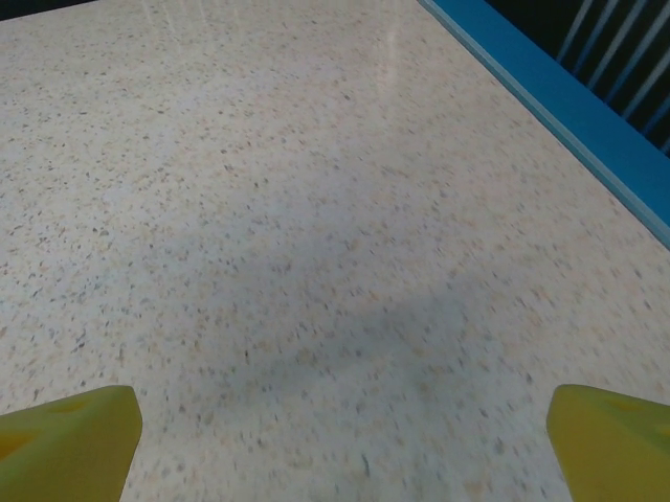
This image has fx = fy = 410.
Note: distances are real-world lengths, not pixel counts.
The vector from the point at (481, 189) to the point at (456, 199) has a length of 0.018 metres.
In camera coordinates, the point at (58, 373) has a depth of 0.198 metres.
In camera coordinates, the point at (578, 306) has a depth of 0.212 metres.
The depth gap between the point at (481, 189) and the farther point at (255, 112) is 0.041 metres.
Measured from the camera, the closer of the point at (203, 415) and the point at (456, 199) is the point at (203, 415).
